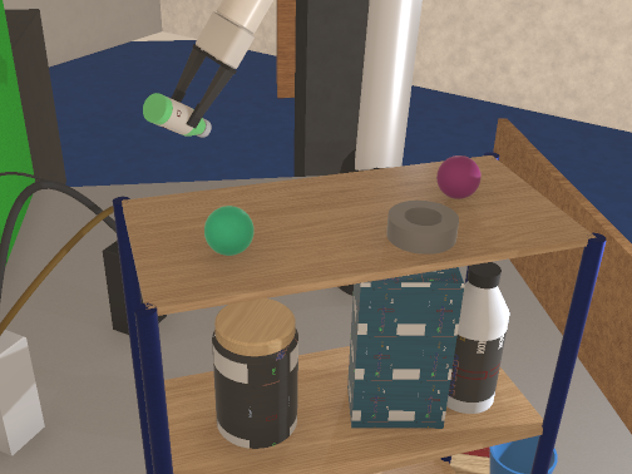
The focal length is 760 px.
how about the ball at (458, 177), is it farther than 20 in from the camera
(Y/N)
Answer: Y
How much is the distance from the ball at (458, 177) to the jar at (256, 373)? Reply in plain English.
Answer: Somewhere around 9.8 in.
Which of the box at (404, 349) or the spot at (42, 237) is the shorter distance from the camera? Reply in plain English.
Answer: That's the box at (404, 349).
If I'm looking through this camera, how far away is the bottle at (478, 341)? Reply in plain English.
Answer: The bottle at (478, 341) sits about 28.7 in away.
